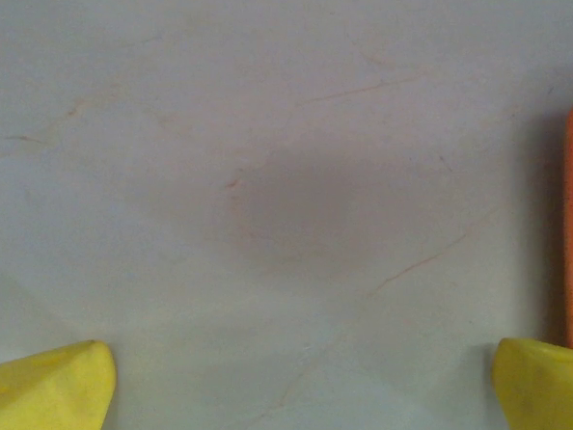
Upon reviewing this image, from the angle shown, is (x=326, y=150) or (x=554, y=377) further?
(x=326, y=150)

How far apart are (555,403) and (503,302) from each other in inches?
1.09

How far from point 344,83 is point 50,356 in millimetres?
91

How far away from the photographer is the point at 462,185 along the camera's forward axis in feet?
0.304

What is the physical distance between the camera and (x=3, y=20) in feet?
0.299

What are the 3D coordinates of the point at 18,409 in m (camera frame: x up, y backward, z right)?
(-0.034, -0.066, -0.047)

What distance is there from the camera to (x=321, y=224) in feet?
0.307

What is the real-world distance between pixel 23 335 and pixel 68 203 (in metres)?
0.036

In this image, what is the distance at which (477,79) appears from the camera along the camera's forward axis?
9.1cm

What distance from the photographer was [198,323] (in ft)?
0.312

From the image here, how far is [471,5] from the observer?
90 mm

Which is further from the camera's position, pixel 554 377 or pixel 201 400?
pixel 201 400

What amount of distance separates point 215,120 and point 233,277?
39mm

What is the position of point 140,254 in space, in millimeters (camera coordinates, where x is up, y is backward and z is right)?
(-10, -94, -36)

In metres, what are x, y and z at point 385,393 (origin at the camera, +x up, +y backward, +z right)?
(-0.046, -0.096, 0.025)

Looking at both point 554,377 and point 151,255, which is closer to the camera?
point 554,377

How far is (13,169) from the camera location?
9.3 cm

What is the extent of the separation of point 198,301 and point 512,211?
0.268 feet

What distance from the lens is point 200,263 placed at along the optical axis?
94mm

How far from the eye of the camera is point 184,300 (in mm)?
95

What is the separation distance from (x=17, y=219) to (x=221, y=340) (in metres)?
0.058
